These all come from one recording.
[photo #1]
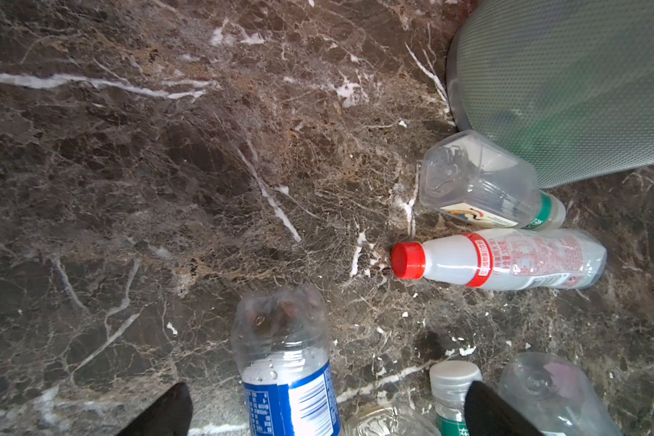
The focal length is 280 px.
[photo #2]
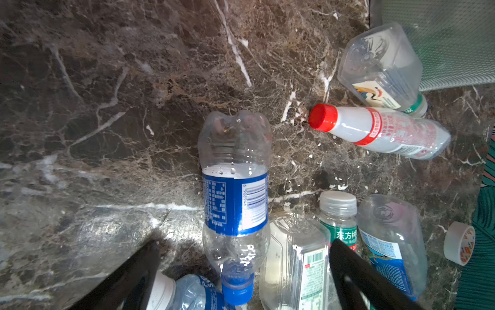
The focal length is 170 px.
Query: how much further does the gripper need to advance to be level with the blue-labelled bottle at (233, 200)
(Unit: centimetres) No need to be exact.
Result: 4 cm
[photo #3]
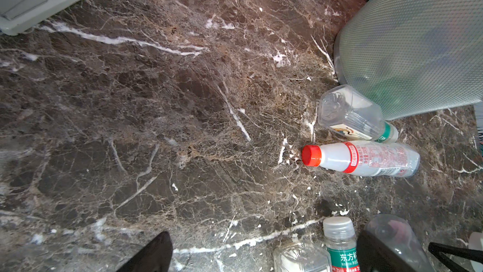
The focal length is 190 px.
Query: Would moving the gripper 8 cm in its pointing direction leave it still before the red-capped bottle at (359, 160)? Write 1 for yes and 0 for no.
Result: 1
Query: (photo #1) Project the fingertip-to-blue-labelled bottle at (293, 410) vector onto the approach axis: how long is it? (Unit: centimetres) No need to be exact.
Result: 4 cm
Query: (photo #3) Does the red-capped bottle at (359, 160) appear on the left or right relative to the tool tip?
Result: right
